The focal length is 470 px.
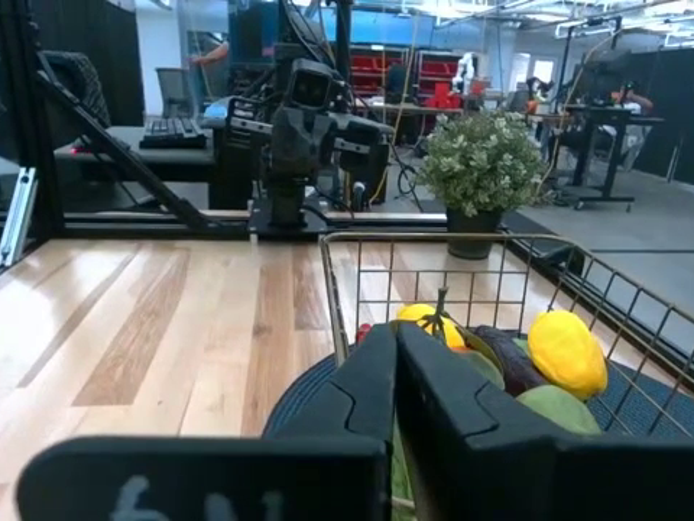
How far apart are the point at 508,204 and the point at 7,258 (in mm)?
687

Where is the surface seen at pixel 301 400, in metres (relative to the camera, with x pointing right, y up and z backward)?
(-0.038, -0.116, -0.388)

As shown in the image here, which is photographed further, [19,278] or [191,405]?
[19,278]

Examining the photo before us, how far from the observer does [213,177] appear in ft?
3.724

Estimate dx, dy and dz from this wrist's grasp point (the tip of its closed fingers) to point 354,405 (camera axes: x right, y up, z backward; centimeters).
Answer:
(-1.0, -0.1, 4.3)

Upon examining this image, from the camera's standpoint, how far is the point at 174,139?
3.942ft

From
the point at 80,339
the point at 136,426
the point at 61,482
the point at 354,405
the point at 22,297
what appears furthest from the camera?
the point at 22,297

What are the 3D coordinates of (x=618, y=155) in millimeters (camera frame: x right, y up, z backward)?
(2765, 1068, -4721)

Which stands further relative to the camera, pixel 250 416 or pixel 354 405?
pixel 250 416

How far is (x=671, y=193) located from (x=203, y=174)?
18.687 ft

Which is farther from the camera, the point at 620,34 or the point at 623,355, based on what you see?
the point at 620,34

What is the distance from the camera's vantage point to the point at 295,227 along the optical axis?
0.770 m

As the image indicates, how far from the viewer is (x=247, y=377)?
419mm

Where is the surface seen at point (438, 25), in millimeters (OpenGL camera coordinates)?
(908, 2324, -4614)

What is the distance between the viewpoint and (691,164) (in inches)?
194.33

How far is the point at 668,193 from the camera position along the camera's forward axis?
5.161 m

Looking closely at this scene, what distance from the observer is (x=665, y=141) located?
504.4cm

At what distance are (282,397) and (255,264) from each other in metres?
0.308

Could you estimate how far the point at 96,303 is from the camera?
53.4 centimetres

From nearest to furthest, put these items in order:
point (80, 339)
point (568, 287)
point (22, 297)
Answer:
point (80, 339)
point (22, 297)
point (568, 287)

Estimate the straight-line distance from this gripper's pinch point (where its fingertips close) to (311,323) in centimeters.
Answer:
41.2

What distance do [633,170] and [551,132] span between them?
3.947 ft

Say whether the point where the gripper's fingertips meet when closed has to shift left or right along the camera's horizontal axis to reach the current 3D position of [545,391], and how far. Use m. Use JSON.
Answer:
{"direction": "right", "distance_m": 0.103}

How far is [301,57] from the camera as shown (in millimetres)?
613

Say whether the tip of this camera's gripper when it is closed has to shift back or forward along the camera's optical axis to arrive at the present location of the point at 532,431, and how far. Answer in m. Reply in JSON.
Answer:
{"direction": "back", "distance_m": 0.050}

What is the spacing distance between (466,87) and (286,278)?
450.9 cm

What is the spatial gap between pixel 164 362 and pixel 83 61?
214.9 centimetres
